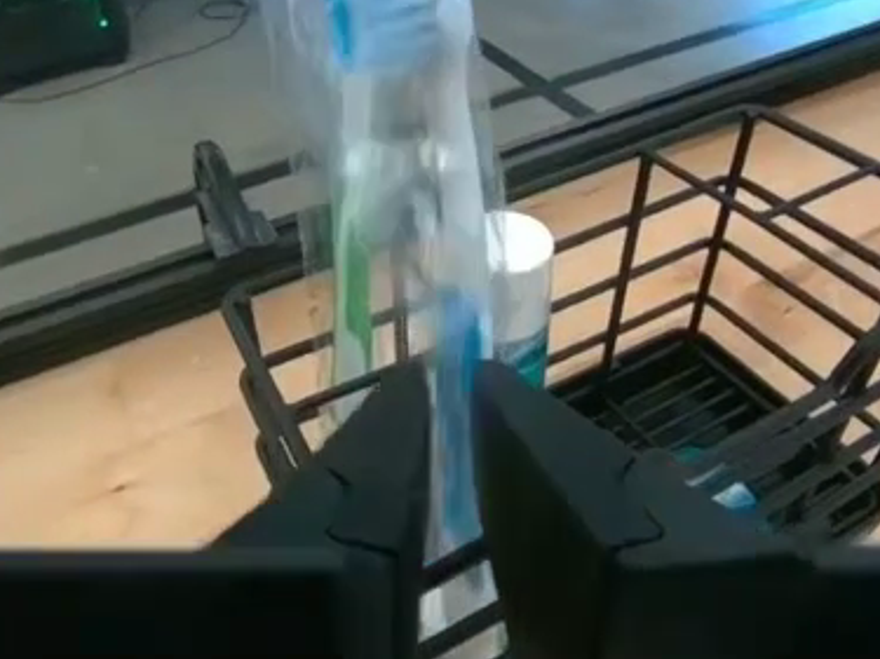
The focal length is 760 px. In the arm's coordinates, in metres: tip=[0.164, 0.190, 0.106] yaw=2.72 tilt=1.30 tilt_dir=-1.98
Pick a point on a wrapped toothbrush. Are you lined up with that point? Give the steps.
Wrapped toothbrush: pixel (376, 43)
Spot straight below the gripper: (455, 390)
Offset right in the picture ≈ -0.009 m
Offset up in the picture ≈ 0.018 m
Picture right, in the arm's axes = (cos(yaw), sin(yaw)) = (cos(2.72), sin(2.72)) = (-0.912, 0.409)
Picture up, in the arm's axes = (-sin(yaw), cos(yaw)) = (-0.409, -0.912)
Move = offset right × picture right + offset up × picture up = -0.009 × (-0.912, 0.409) + 0.018 × (-0.409, -0.912) = (0.001, -0.020) m
Goal = tip + move = (0.164, 0.190) + (0.001, -0.020) = (0.165, 0.170) m
Length of the move = √(0.001² + (-0.020)²) = 0.02002 m
Lined up (within 0.02 m)? 0.02002 ≥ 0.02, so no
